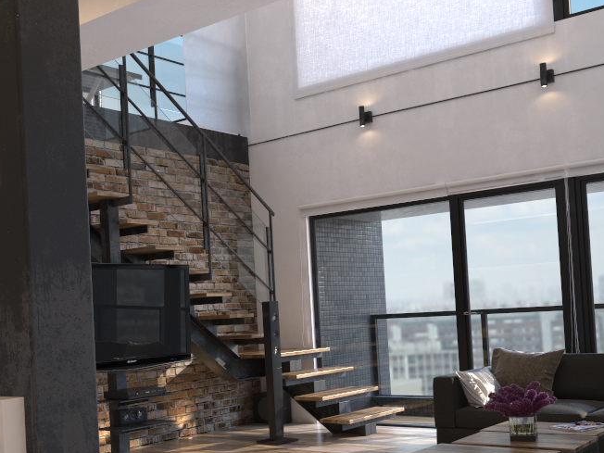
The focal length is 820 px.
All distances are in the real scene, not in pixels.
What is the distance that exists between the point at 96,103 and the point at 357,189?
2.81 m

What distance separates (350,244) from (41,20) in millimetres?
6869

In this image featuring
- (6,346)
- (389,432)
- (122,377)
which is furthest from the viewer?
(389,432)

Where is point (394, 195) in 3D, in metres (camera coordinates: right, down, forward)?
(0.84, -0.27, 7.53)

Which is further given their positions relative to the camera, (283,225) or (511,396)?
(283,225)

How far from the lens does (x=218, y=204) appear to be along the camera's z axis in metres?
6.76

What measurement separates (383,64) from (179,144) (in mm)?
2249

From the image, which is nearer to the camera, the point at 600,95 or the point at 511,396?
the point at 511,396

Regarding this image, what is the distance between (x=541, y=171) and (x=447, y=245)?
3.45 feet

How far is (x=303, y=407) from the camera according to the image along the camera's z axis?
7.39 meters

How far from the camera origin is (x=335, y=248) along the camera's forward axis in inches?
315

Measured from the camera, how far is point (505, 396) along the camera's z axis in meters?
4.39

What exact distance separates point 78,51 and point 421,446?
569cm

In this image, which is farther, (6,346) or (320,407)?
(320,407)

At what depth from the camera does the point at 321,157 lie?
8.06 m

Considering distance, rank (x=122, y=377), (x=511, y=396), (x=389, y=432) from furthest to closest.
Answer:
(x=389, y=432), (x=122, y=377), (x=511, y=396)

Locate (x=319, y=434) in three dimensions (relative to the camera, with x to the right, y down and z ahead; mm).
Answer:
(153, 1850, 7182)

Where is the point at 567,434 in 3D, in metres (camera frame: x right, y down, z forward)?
(1.44, 1.13, 4.39)

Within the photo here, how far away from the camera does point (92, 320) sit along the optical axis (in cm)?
109

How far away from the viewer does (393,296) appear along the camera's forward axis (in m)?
7.57

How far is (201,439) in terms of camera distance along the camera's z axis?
726 cm

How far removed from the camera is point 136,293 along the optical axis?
19.6 ft

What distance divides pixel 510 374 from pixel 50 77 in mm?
5440
